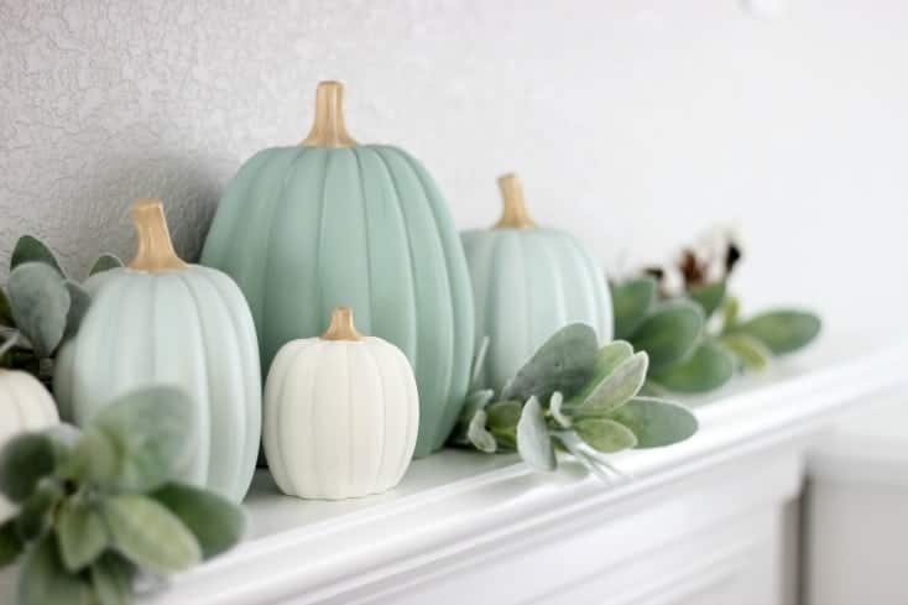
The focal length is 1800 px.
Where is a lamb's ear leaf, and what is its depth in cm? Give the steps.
Location: (150, 533)
Opposite edges: (104, 502), (194, 564)
Apparent size = √((194 − 104)² + (564 − 502)²) = 109 px
Actual size ≈ 5.5 cm
Depth = focal length × actual size ÷ apparent size = 1800 × 5.5 ÷ 109 = 90.8 cm
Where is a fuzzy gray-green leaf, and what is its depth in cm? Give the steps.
Location: (149, 436)
Opposite edges: (129, 490), (166, 386)
Apparent size = √((166 − 129)² + (490 − 386)²) = 110 px
Actual size ≈ 5.6 cm
Depth = focal length × actual size ÷ apparent size = 1800 × 5.6 ÷ 110 = 91.6 cm
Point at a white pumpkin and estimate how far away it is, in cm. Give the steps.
Location: (171, 351)
Opposite edges: (119, 270), (250, 480)
Apparent size = √((250 − 119)² + (480 − 270)²) = 248 px
Actual size ≈ 14.3 cm
Depth = focal length × actual size ÷ apparent size = 1800 × 14.3 ÷ 248 = 103.8 cm
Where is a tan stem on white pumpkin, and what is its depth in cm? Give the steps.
Location: (154, 239)
Opposite edges: (144, 199), (161, 271)
Apparent size = √((161 − 144)² + (271 − 199)²) = 74 px
Actual size ≈ 4.4 cm
Depth = focal length × actual size ÷ apparent size = 1800 × 4.4 ÷ 74 = 107.0 cm
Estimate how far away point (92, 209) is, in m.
1.194
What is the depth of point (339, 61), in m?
1.375
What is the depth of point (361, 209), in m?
1.179
